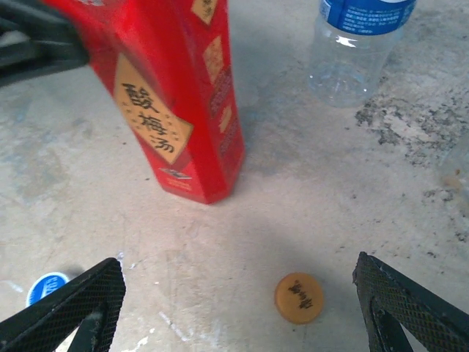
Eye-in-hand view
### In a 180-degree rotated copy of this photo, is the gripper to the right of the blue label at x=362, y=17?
yes

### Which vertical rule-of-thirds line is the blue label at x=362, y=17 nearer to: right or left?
right

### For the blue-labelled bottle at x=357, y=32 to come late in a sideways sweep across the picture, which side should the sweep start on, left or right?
left

